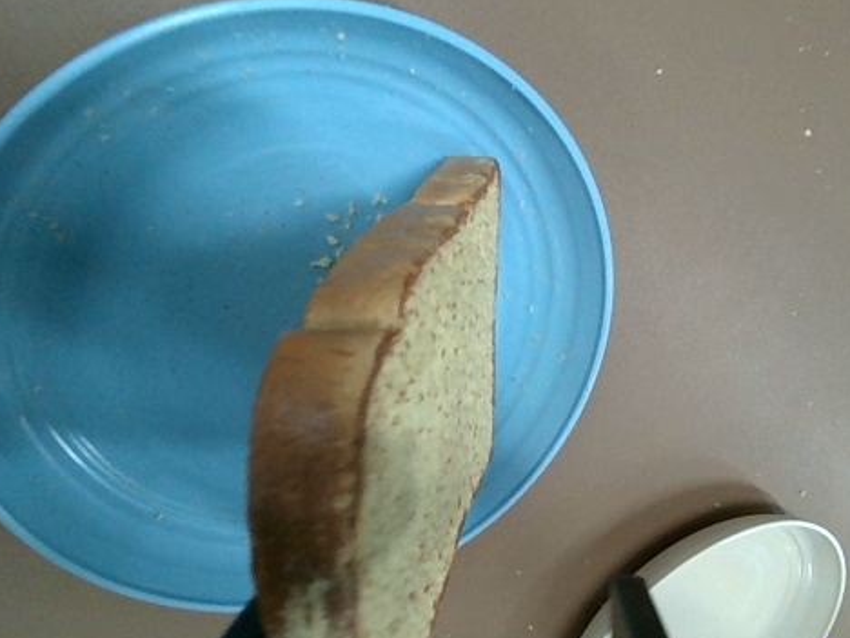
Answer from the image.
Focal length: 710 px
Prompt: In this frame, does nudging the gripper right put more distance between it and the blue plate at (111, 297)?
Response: Yes

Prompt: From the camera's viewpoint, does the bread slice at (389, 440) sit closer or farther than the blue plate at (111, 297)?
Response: Closer

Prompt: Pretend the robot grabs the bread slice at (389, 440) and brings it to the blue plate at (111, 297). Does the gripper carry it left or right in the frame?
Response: Left

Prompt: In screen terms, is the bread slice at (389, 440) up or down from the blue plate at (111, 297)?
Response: Down

